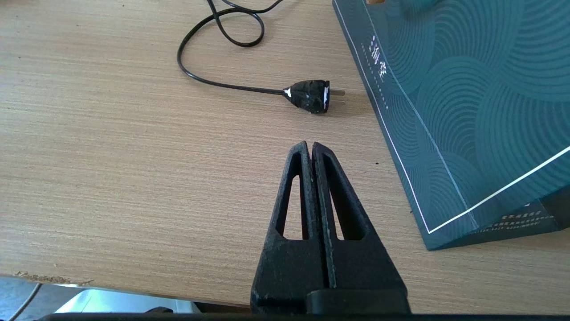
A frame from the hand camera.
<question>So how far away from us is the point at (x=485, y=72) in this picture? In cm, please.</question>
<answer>14.2 cm</answer>
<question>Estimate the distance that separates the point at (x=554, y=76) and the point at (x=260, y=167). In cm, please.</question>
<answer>19.0 cm</answer>
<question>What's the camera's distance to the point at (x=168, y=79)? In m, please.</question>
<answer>0.291 m</answer>
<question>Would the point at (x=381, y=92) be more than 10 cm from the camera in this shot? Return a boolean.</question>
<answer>true</answer>
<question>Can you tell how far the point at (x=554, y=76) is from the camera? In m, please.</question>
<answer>0.112 m</answer>
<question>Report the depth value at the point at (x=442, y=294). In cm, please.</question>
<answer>20.4 cm</answer>
